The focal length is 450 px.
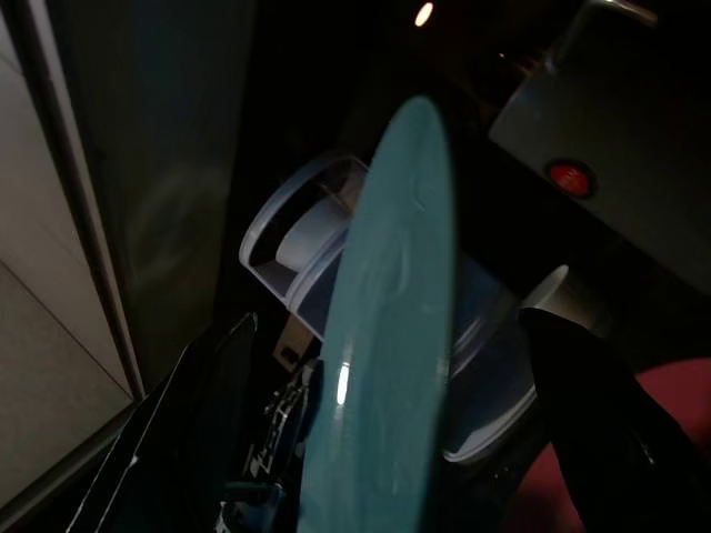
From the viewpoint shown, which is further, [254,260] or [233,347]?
[254,260]

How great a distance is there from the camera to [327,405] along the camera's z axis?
0.25 meters

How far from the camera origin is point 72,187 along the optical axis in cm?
55.7

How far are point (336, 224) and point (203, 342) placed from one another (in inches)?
19.86

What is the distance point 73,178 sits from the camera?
543 millimetres

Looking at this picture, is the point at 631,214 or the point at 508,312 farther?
the point at 508,312

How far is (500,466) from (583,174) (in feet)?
1.03

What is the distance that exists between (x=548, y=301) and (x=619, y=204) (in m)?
0.16

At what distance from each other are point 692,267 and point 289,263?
0.44 m

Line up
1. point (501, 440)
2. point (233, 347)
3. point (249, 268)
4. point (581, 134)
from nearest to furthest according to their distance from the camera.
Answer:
point (233, 347), point (581, 134), point (501, 440), point (249, 268)

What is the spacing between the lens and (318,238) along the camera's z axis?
591 millimetres

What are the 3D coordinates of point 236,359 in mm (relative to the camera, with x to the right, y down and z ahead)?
(-25, 21, 93)

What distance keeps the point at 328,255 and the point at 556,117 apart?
31.5 centimetres

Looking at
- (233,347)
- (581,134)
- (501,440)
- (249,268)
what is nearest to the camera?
(233,347)

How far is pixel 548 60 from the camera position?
344 mm

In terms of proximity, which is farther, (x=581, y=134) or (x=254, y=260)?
(x=254, y=260)

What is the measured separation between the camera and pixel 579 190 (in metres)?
0.37

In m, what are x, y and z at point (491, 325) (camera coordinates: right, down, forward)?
(0.165, 0.079, 0.538)

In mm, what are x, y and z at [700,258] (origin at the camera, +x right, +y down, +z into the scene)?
(267, -1, 345)

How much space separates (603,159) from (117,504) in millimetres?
381

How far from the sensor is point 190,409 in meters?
0.07

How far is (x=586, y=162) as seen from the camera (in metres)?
0.35

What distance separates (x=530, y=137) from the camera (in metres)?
0.36
